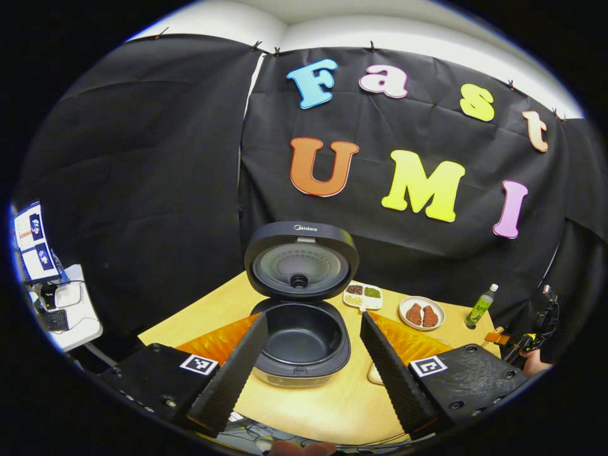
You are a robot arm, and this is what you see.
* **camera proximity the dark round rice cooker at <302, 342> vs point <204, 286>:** the dark round rice cooker at <302, 342>
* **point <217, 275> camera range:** 1015 mm
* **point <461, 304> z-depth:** 722 mm
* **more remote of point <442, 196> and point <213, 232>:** point <213, 232>
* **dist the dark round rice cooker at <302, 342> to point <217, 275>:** 756 mm
